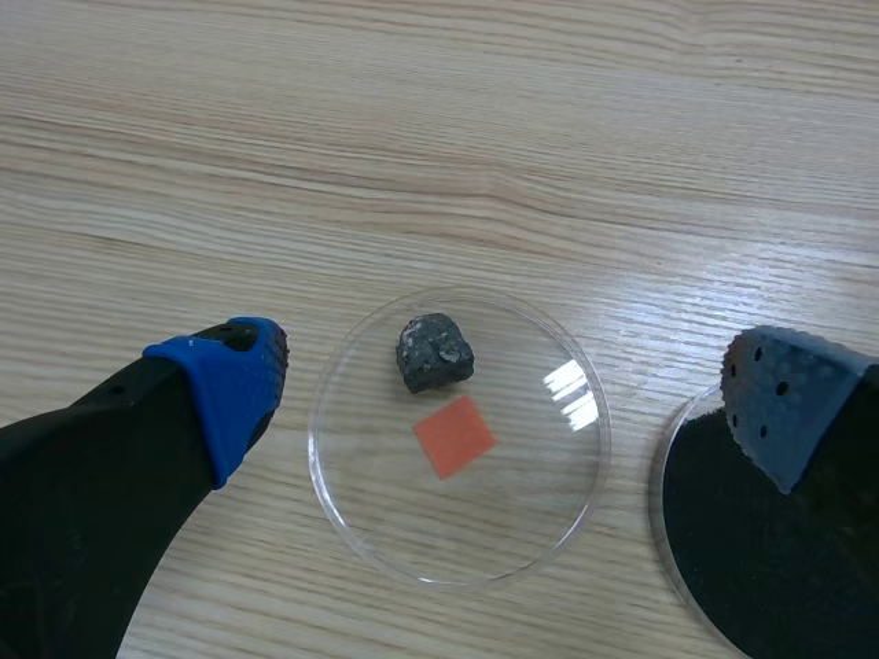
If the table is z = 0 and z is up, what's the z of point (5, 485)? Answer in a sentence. It's 12.4 centimetres up.
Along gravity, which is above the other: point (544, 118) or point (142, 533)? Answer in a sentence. Point (142, 533) is higher.
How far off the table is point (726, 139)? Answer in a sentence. Its height is 0.0 centimetres.
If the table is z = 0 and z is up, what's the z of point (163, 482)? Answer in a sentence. Its height is 9.7 centimetres.
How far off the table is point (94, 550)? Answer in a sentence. It's 10.9 centimetres up.
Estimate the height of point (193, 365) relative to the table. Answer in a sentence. Its height is 9.8 centimetres.
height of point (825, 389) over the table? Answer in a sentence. It's 10.0 centimetres up.
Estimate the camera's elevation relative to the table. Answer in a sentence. It's 18.0 centimetres up.
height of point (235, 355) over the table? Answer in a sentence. It's 8.8 centimetres up.
